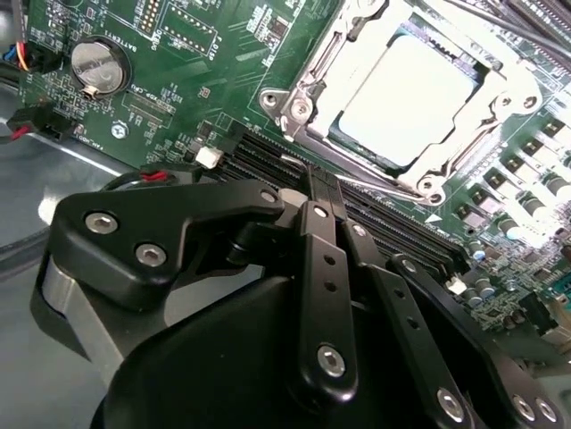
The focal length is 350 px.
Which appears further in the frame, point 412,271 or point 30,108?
point 30,108

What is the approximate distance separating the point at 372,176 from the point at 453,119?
41 mm

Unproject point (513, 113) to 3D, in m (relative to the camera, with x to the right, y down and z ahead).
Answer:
(0.097, -0.042, 0.148)

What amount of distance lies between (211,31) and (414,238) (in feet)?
0.45

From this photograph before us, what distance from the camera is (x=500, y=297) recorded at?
0.704 feet

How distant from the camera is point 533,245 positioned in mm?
190

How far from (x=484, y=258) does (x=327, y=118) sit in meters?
0.12

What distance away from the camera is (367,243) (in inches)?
4.92

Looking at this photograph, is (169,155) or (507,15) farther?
(169,155)

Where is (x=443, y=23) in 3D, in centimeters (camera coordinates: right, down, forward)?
(5.9, -6.9, 12.9)

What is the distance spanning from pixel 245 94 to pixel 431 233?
0.388 feet

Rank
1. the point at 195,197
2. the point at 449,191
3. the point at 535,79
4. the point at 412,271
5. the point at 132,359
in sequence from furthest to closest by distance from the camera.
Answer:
the point at 449,191
the point at 535,79
the point at 412,271
the point at 195,197
the point at 132,359

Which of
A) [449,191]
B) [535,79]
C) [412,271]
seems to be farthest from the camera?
[449,191]

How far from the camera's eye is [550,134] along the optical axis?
0.15 meters

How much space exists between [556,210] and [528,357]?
96mm

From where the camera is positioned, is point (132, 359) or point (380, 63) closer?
point (132, 359)

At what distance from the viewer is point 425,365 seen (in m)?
0.07

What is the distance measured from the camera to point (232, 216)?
10.1 cm

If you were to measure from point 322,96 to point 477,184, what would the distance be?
0.09 m

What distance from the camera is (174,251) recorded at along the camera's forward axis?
77mm

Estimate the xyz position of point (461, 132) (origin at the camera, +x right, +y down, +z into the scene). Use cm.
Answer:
(7.6, -3.4, 15.0)

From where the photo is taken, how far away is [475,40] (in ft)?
0.43

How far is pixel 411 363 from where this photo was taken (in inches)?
2.89
